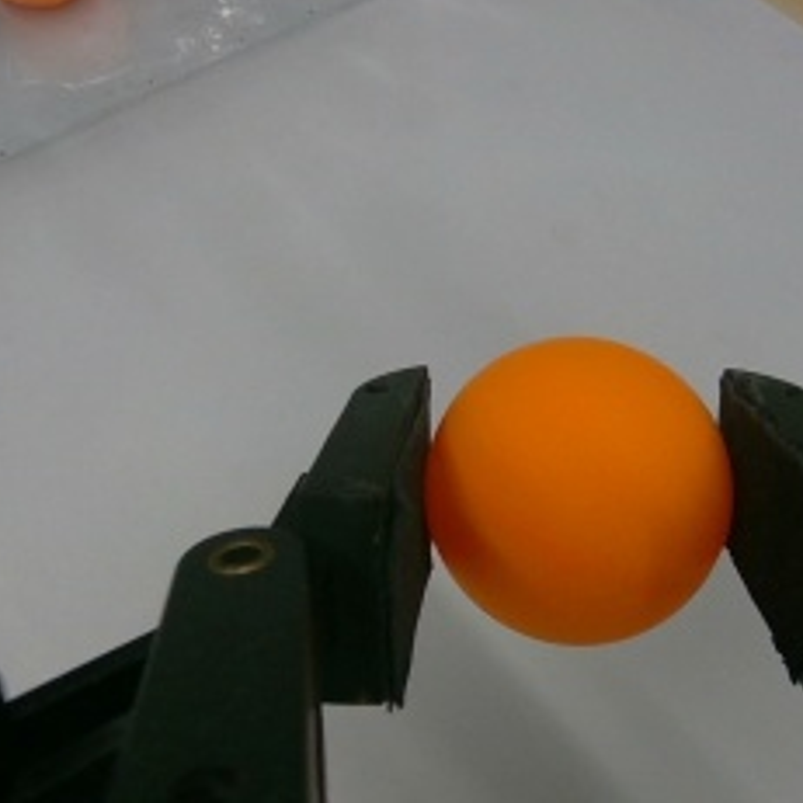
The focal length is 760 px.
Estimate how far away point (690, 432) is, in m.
0.08
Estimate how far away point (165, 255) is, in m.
0.20
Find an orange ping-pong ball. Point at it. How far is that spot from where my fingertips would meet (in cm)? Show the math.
Where the fingertips would meet: at (572, 428), depth ~ 11.2 cm
Orange ping-pong ball: at (578, 460), depth ~ 7.8 cm
Ahead = object depth - fingertip depth = 7.8 - 11.2 = -3.4 cm
Right of the fingertips ~ -0.2 cm
Down from the fingertips ~ 0.1 cm
Straight-line distance = sqrt(ahead**2 + right**2 + down**2) = sqrt((-3.4)**2 + (-0.2)**2 + 0.1**2) = 3.4 cm
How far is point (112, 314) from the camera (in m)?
0.19
